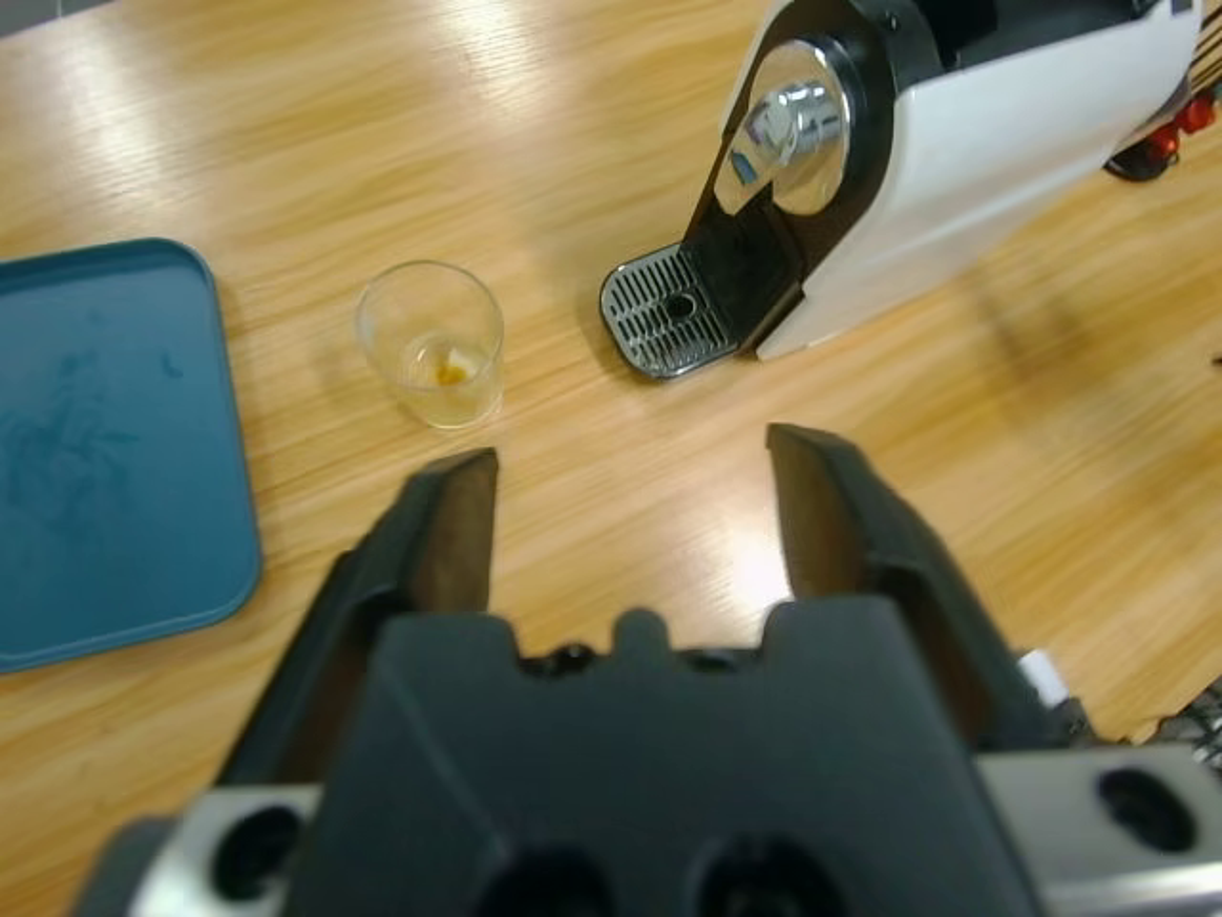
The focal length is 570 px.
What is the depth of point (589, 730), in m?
0.048
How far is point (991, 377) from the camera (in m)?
0.437
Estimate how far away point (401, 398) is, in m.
0.325
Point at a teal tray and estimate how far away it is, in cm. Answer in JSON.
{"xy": [105, 461], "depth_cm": 32.5}
